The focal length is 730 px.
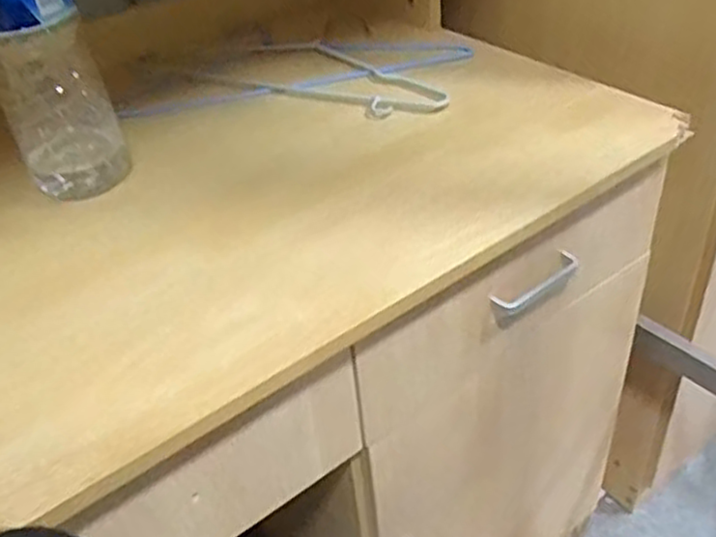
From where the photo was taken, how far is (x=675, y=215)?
2.753ft

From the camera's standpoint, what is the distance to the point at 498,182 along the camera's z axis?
25.29 inches

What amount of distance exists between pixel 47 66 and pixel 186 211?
15.9cm

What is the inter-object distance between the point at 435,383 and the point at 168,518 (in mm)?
258

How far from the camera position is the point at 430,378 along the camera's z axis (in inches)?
25.70

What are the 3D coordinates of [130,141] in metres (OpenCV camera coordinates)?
(-0.221, -0.124, 0.716)

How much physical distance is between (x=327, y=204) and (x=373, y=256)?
0.088m

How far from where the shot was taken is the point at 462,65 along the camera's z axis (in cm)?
81.0

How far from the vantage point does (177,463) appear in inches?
19.24

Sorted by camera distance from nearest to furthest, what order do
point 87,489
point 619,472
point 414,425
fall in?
point 87,489 → point 414,425 → point 619,472

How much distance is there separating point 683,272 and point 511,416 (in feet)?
0.960

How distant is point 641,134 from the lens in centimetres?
67.0

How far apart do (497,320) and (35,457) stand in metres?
0.400

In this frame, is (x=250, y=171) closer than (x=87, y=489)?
No

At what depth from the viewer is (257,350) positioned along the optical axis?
1.655 feet

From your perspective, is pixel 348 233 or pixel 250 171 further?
pixel 250 171

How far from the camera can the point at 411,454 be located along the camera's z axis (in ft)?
2.281

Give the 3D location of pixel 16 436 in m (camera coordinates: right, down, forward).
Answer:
(-0.210, 0.103, 0.452)

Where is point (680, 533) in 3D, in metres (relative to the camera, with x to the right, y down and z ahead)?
(0.513, 0.421, 1.167)

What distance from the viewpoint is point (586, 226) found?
2.297 ft

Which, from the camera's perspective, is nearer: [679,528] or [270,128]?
[270,128]

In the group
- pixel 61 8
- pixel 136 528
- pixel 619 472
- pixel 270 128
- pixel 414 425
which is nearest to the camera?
pixel 136 528

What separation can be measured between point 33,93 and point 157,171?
125mm
